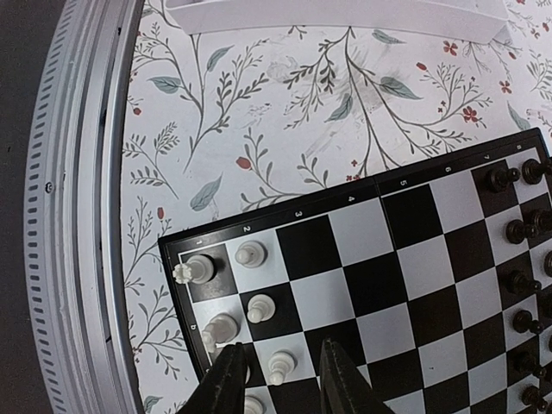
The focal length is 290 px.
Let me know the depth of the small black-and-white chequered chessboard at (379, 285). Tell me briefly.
Approximately 6.2 in.
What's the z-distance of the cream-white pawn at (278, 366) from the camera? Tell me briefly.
The depth is 6.1 in.
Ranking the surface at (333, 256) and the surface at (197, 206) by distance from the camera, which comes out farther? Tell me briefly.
Probably the surface at (197, 206).
